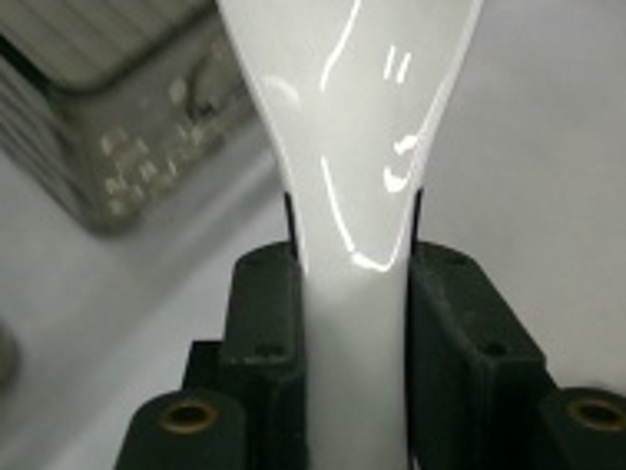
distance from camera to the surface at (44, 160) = 0.189 m
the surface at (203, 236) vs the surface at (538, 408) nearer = the surface at (538, 408)
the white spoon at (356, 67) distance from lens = 0.085 m
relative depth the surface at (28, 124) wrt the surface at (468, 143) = -0.073 m
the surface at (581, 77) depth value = 0.267 m
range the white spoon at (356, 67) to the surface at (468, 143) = 0.170 m
